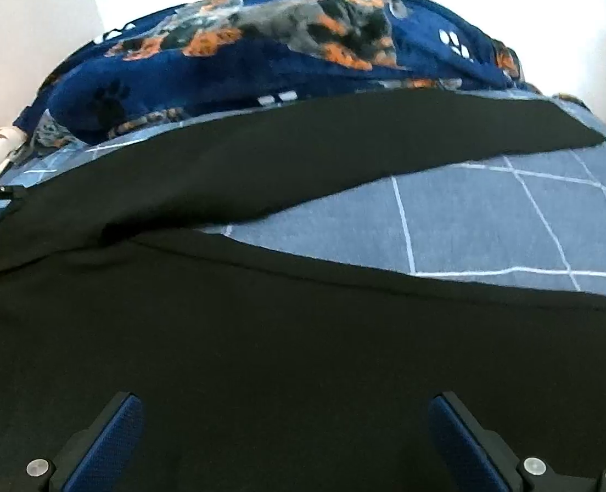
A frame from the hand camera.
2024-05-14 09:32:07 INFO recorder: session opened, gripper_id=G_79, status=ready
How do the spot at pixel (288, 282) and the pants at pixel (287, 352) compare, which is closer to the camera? the pants at pixel (287, 352)
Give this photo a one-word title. Laundry
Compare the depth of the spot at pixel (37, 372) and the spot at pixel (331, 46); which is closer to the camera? the spot at pixel (37, 372)
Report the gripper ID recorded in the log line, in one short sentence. The gripper ID is G_79.
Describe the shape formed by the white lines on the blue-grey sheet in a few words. A grid of large squares
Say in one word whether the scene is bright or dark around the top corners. Bright
